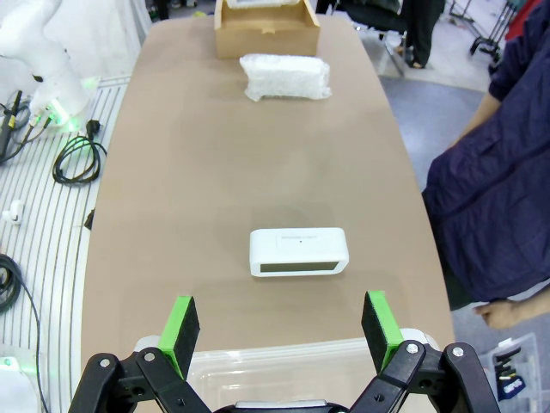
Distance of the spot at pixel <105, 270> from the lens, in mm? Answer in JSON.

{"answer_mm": 451}

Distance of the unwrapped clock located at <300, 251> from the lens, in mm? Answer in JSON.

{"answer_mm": 409}

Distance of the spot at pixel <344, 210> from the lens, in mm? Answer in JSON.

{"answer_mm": 519}

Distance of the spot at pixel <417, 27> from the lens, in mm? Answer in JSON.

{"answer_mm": 1992}

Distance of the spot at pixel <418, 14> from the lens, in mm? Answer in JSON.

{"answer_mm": 1892}

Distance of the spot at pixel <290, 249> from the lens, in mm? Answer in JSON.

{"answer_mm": 410}

